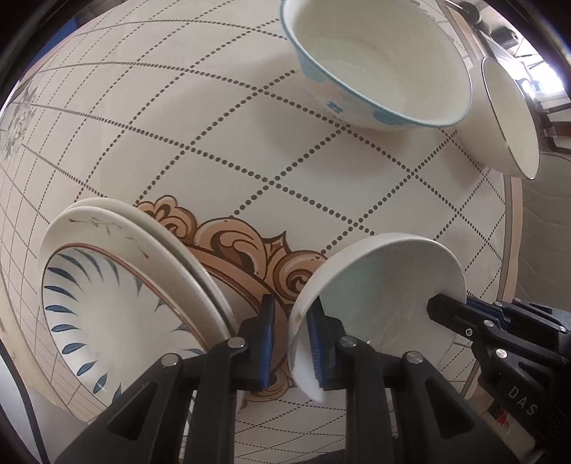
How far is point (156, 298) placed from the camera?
0.11 metres

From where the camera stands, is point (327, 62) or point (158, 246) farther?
point (327, 62)

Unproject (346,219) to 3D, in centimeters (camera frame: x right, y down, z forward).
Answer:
(4.0, -1.5, 14.1)

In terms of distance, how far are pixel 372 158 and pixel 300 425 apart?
0.27m

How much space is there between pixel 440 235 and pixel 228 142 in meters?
0.18

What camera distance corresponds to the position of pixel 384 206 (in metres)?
0.14

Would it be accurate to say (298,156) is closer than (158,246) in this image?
No

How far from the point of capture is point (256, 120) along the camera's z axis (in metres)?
0.12

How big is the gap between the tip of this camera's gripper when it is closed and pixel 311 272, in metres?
0.03

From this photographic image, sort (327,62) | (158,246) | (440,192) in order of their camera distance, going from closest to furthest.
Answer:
1. (158,246)
2. (327,62)
3. (440,192)

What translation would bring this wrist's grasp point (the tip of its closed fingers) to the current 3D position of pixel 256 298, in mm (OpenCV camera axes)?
(-20, 4, 15)

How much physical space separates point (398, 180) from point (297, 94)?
3.68 inches

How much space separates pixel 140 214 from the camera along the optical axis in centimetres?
9.7

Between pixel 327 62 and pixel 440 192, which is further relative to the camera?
pixel 440 192

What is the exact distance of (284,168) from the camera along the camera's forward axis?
13.2 cm

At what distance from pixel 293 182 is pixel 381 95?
0.327 feet

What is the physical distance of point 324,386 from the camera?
0.209ft

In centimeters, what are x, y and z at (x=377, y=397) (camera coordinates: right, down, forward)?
(2.7, 4.6, 4.9)

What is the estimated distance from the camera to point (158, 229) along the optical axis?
99 mm

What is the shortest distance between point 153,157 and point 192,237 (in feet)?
0.21

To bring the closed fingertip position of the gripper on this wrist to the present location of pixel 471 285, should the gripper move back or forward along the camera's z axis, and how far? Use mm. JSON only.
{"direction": "forward", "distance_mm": 33}

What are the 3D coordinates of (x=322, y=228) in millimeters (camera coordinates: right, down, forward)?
(23, -9, 141)

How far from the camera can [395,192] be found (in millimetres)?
141

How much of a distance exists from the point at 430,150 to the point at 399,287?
0.11 metres

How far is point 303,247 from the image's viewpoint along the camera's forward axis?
14.3cm

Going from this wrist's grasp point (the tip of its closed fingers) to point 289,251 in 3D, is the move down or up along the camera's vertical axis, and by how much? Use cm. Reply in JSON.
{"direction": "up", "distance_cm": 2.9}

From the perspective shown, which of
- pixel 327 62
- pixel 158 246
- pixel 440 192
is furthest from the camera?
pixel 440 192
